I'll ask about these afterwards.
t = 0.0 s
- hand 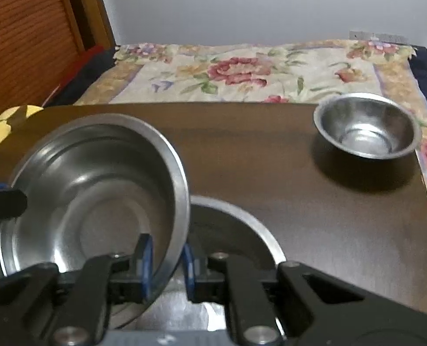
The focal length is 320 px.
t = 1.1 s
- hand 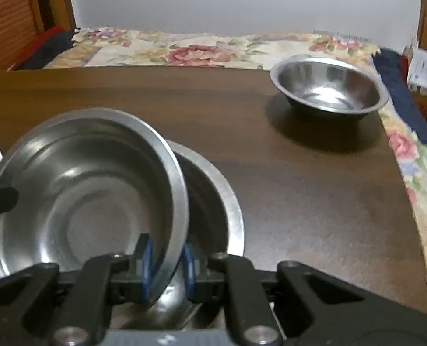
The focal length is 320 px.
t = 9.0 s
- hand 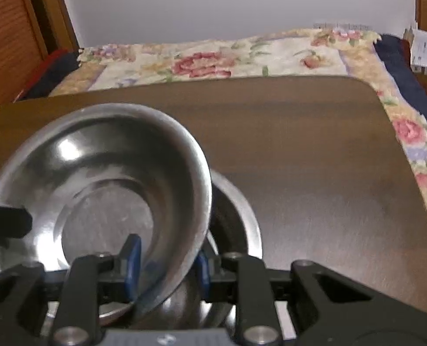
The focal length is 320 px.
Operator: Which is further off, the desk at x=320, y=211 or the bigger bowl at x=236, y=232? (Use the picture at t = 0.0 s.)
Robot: That's the desk.
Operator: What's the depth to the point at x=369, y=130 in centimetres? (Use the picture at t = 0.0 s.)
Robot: Looks like 38.0 cm.
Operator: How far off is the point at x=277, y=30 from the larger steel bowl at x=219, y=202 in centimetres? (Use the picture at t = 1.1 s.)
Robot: My estimate is 214.7 cm.
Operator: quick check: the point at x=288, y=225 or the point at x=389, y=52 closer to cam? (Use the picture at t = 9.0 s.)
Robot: The nearer one is the point at x=288, y=225.
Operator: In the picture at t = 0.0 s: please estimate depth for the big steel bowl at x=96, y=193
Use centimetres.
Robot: Depth: 19.0 cm.
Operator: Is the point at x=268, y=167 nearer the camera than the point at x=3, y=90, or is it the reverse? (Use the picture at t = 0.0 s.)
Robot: The point at x=268, y=167 is nearer the lens.
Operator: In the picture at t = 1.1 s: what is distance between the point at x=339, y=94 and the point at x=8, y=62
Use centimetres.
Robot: The distance is about 127.7 cm.
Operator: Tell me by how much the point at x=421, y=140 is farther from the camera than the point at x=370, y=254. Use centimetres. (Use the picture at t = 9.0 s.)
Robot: It's 49.2 cm deeper.
